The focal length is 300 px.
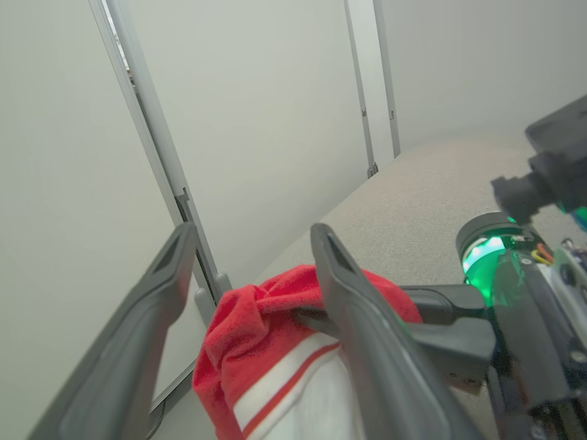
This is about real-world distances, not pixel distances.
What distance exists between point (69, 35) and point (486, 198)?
2.744 feet

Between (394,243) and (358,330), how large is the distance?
0.47 meters

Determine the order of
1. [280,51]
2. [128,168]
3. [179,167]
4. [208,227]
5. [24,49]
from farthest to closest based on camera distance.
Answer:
[280,51] > [208,227] > [179,167] > [128,168] > [24,49]

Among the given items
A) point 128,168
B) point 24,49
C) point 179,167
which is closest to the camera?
point 24,49

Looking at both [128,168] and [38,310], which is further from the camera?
[128,168]

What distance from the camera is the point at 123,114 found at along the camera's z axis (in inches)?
22.99

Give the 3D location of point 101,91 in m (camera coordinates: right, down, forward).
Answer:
(-0.381, -0.257, 0.546)

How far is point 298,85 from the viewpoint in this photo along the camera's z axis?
3.443 ft

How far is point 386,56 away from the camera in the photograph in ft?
4.42

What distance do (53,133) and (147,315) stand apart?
60.3 centimetres

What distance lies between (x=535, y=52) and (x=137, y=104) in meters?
1.19

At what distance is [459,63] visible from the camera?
113.9 centimetres

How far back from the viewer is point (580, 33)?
86.1 centimetres

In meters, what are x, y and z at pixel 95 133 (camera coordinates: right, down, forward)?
(-0.390, -0.171, 0.542)

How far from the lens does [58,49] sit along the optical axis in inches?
18.86

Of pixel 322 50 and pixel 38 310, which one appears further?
pixel 322 50

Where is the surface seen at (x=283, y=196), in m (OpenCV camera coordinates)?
(-0.035, -0.082, 1.028)

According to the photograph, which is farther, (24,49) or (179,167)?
(179,167)

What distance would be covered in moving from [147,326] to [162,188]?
670 mm

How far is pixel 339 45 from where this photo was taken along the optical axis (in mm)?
1258

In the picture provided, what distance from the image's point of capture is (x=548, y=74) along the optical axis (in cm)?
96.3

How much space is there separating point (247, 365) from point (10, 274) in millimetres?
562

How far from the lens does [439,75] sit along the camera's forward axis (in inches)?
47.74
